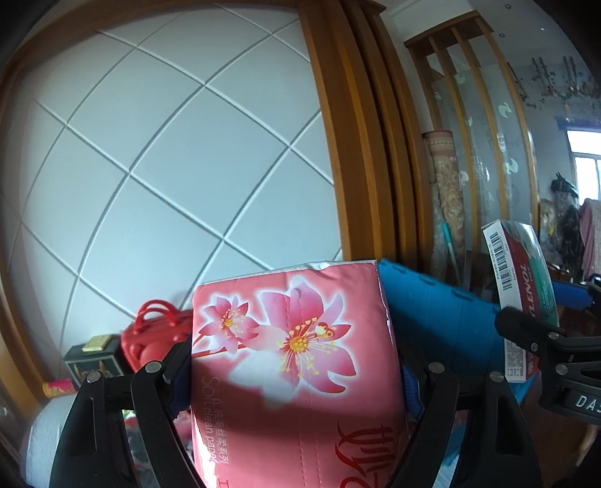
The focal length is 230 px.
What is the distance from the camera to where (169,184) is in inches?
26.07

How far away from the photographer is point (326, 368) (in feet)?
0.241

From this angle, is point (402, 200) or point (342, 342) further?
point (402, 200)

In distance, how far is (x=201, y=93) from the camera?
2.084ft

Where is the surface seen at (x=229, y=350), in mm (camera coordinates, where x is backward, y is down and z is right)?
(-80, 36, -25)

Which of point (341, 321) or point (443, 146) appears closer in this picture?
point (341, 321)

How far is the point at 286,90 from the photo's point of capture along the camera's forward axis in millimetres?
751

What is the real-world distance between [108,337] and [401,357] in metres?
0.939

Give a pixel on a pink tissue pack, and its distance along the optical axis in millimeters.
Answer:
[293, 360], 77 millimeters

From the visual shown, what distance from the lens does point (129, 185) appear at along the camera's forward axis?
1.978ft

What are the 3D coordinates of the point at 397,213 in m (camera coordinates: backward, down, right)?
(-0.886, -0.180, 0.422)

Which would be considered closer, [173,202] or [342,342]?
[342,342]

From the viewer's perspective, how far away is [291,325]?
8.4 centimetres

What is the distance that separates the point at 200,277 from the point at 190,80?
2.432 feet

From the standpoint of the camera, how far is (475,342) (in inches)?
13.44

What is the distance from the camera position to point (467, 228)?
113.8 cm

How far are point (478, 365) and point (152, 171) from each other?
104.1 cm

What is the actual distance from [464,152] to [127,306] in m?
1.860
